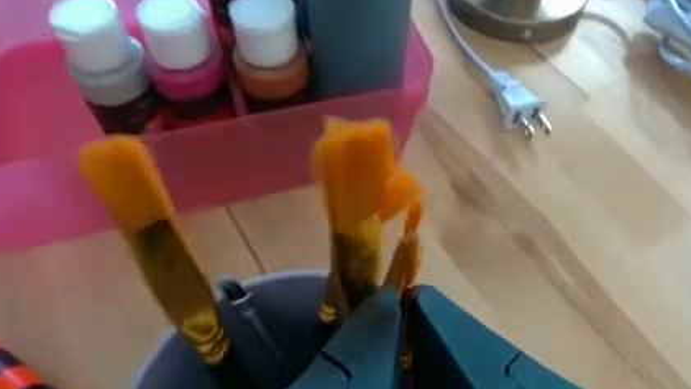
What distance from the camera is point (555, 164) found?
1.001ft

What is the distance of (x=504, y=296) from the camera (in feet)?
0.849

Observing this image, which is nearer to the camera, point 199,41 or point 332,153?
point 332,153

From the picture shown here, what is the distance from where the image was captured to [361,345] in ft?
0.247

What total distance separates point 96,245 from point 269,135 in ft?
0.369

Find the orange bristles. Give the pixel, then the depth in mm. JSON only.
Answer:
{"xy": [406, 266], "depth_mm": 104}

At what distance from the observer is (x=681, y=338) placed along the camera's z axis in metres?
0.244

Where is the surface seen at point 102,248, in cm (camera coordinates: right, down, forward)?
(-12.5, 2.8, 27.8)

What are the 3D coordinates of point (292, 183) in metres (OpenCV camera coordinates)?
(-0.028, -0.006, 0.292)

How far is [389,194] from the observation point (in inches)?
3.86

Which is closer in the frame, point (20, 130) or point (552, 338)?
point (552, 338)

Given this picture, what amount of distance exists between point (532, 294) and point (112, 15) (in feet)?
0.748

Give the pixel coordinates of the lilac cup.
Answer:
(171, 383)

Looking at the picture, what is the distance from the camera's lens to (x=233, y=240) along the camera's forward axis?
0.280 metres

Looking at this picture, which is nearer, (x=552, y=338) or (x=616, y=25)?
(x=552, y=338)

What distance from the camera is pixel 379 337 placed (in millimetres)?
79

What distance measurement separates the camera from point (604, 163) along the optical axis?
305mm

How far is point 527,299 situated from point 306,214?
122mm

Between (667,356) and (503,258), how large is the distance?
0.287ft
